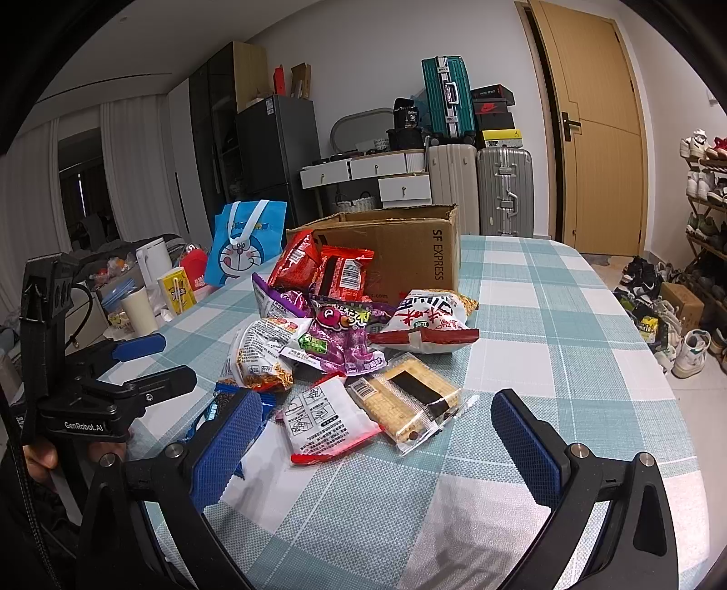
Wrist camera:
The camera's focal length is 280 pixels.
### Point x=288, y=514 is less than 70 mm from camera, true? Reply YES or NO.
NO.

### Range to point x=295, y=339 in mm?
236

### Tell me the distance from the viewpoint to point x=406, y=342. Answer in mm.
250

